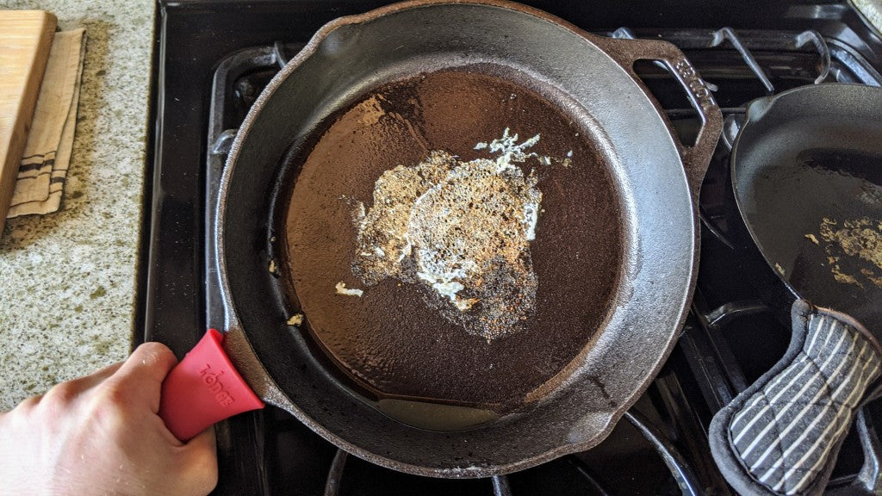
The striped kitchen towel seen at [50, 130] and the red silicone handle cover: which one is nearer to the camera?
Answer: the red silicone handle cover
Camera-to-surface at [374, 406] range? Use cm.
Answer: approximately 45.4 centimeters
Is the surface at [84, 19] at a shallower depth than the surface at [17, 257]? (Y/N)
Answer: N
